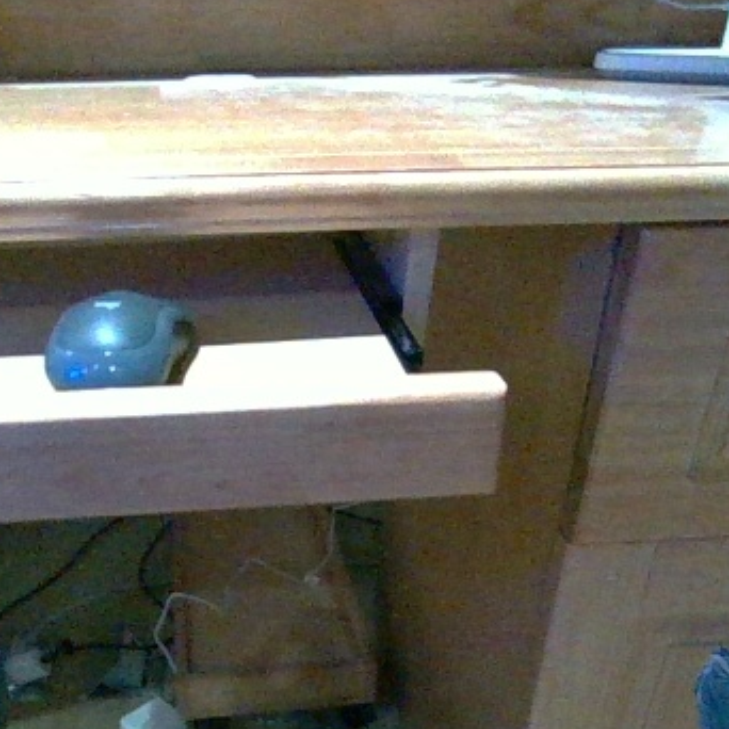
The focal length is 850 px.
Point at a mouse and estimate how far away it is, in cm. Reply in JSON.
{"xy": [120, 337], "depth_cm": 33.3}
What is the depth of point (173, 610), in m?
1.137
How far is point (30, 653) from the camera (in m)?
1.173
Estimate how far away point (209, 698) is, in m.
1.026
